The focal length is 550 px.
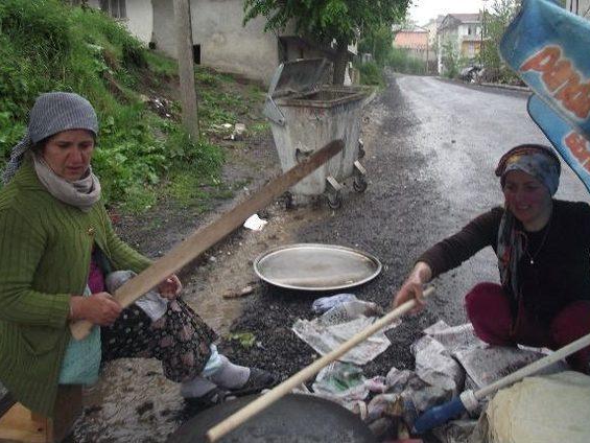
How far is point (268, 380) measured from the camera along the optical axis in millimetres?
3318

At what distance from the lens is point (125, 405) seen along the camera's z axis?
10.9 ft

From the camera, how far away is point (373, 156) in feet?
36.3

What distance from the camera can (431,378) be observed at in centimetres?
301

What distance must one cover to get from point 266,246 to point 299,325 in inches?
86.2

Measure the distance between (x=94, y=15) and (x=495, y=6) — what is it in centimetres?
3374

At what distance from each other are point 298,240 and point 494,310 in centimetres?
327

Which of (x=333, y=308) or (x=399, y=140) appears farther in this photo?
(x=399, y=140)

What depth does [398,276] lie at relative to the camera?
16.6 ft

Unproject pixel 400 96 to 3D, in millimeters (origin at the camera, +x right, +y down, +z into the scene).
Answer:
(4977, -5888, 25936)

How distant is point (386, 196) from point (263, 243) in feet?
8.00

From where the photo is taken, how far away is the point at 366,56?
43.6 meters

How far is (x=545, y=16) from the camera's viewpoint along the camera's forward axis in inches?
78.7

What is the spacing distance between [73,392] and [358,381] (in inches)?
62.5

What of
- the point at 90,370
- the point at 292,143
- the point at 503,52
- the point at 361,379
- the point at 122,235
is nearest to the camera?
the point at 503,52

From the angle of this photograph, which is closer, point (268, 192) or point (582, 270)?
point (268, 192)

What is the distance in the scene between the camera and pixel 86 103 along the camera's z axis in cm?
242

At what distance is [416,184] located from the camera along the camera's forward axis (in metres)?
8.48

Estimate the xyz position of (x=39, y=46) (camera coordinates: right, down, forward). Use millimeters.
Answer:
(-3729, -2550, 8049)

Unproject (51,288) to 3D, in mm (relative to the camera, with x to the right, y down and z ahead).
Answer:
(-1071, 297, 2431)

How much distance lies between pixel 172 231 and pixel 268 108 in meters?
2.11

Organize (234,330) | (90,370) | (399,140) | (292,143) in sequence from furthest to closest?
1. (399,140)
2. (292,143)
3. (234,330)
4. (90,370)

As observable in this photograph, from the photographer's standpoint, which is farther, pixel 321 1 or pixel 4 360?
pixel 321 1
